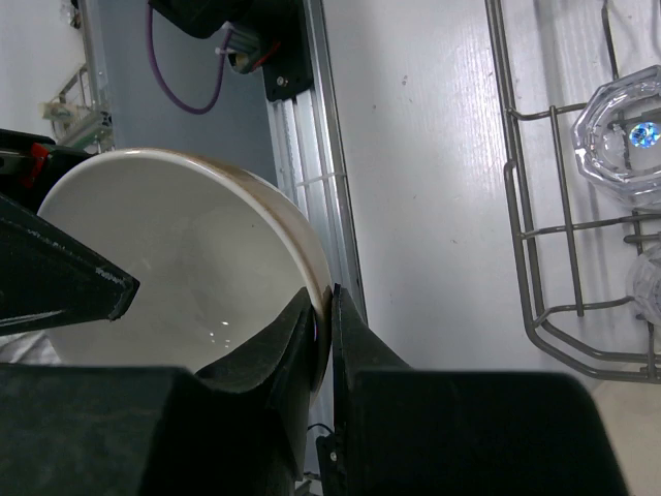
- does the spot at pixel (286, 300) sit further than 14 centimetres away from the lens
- yes
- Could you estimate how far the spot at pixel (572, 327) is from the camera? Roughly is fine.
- The spot at pixel (572, 327) sits about 32 centimetres away.
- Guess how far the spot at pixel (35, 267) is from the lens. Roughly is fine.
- The spot at pixel (35, 267) sits about 11 centimetres away.
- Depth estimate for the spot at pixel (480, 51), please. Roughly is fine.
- 35 centimetres or so.
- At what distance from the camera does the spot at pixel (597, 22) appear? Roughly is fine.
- About 30 centimetres from the camera.
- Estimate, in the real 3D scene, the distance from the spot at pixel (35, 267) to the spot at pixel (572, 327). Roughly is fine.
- Approximately 35 centimetres.
